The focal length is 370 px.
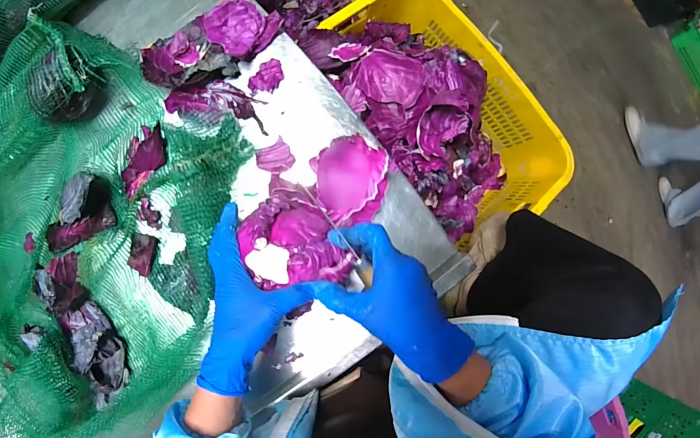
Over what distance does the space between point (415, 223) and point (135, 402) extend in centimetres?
44.2

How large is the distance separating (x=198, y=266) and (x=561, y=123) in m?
1.53

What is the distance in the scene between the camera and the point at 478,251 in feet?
2.10

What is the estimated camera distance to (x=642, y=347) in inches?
9.63

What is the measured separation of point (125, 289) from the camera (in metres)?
0.42

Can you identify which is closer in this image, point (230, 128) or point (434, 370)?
point (434, 370)

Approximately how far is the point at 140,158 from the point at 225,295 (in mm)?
240

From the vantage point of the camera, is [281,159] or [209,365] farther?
[281,159]

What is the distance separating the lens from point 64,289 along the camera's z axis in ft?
1.33

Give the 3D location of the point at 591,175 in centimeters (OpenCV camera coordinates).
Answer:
(106.8, -21.6, 135.8)

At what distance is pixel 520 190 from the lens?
0.86 metres

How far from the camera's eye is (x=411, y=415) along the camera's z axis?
26.1 cm

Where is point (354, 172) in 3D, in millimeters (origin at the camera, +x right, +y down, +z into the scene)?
(5, -55, 431)

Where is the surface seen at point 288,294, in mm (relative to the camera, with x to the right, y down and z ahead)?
(-57, 71, 334)

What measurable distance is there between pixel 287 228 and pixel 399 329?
0.484ft

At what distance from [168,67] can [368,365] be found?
18.60 inches

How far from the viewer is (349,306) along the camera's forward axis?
32.1 centimetres

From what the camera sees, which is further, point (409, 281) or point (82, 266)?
point (82, 266)

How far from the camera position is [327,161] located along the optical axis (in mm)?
438

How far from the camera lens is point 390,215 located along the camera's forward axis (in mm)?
470

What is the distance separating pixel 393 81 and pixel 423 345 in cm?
45.6
